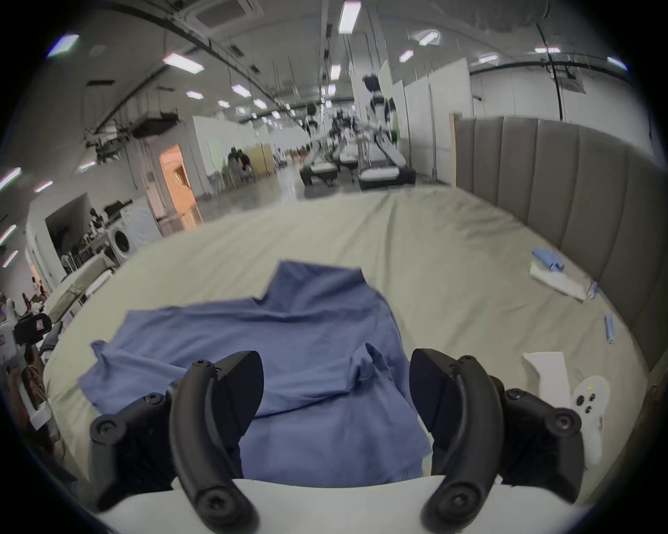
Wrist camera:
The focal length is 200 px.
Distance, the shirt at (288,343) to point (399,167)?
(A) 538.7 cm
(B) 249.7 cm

(B)

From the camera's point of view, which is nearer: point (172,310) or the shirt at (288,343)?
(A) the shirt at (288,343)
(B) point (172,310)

(A)

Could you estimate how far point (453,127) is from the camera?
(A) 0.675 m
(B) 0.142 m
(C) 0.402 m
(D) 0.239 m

(A)

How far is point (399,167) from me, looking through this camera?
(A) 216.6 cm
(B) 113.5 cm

(A)

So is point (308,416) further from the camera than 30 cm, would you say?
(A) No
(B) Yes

(A)

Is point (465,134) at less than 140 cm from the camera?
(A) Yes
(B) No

(A)

